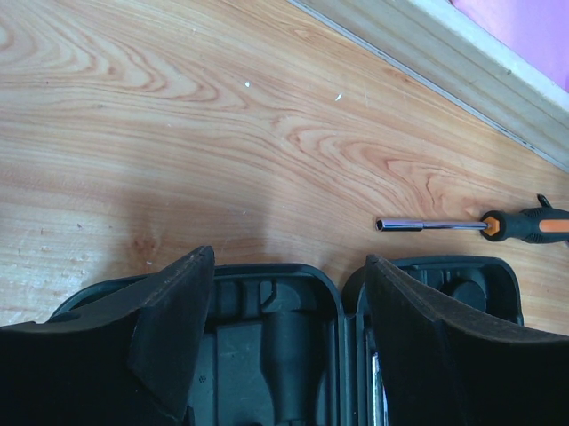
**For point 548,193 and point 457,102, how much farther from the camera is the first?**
0.044 metres

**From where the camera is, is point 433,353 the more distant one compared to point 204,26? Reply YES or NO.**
NO

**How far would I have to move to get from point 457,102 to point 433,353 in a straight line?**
0.257 metres

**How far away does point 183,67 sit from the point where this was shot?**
0.197 metres

